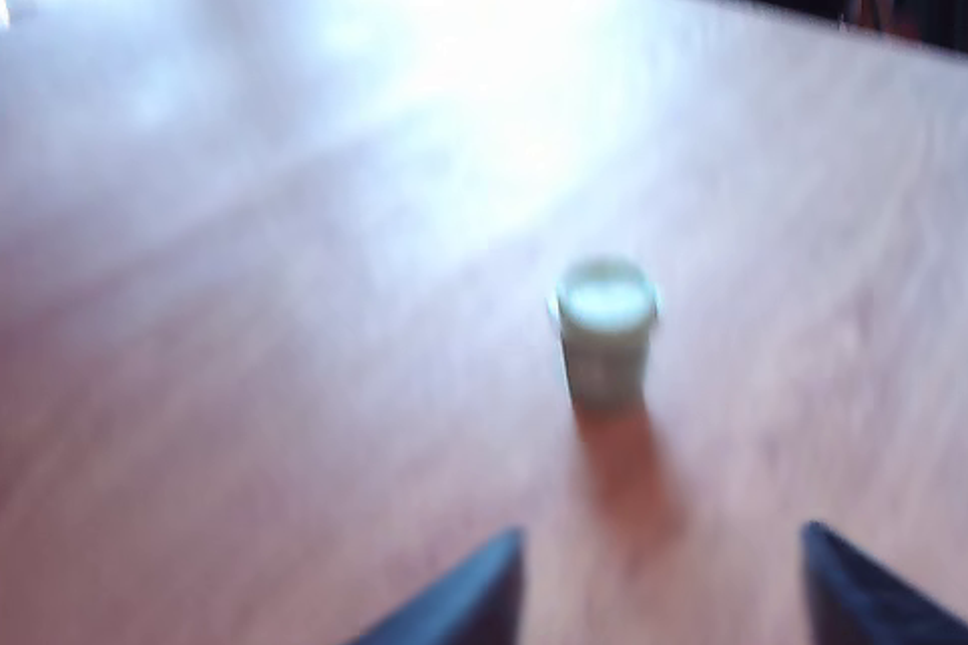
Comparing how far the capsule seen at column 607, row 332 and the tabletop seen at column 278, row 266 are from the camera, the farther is the tabletop.
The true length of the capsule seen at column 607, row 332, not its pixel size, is 5 cm.
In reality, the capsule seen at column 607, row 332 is 3 cm wide.
